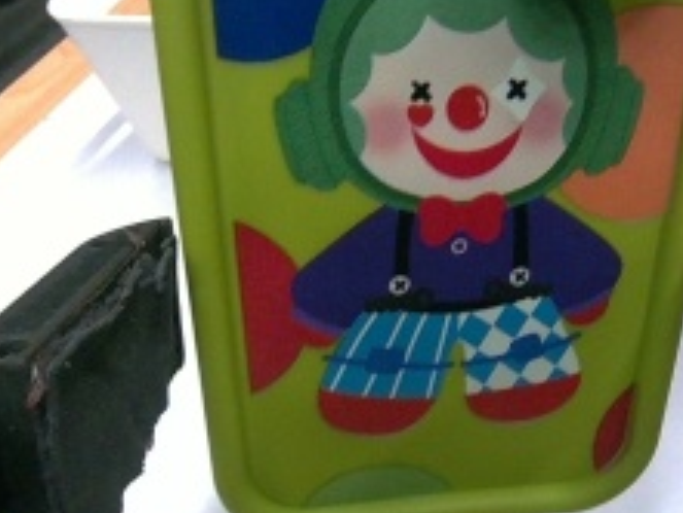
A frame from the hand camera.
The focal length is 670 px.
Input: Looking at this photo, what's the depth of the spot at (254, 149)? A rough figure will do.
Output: approximately 81 mm
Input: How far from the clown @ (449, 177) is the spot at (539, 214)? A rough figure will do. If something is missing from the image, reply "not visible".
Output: approximately 13 mm
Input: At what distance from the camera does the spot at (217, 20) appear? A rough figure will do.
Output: approximately 76 mm
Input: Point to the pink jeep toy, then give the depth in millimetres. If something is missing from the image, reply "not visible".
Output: not visible
